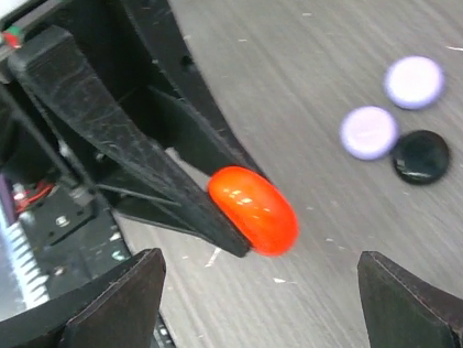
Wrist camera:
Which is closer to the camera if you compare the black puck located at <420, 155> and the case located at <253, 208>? the case
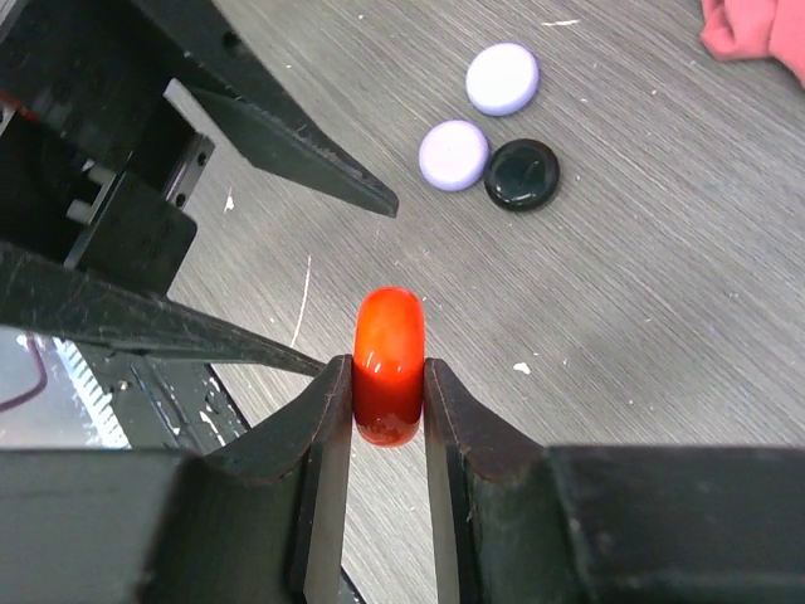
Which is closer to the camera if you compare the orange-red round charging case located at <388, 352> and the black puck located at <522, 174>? the orange-red round charging case
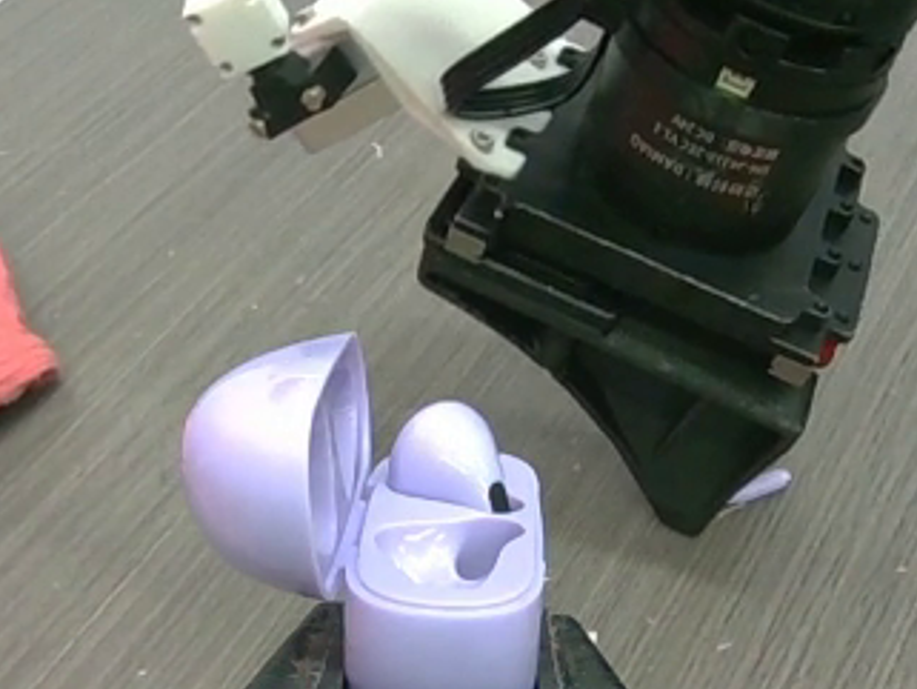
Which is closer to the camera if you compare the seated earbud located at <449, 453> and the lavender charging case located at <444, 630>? the lavender charging case
